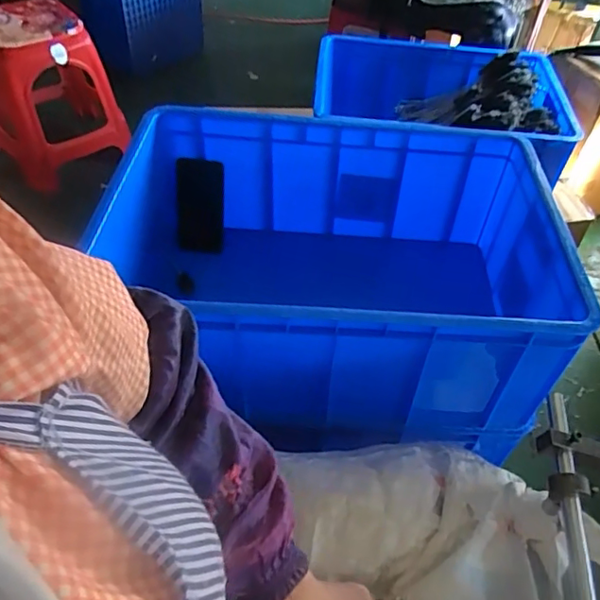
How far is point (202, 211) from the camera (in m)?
0.940
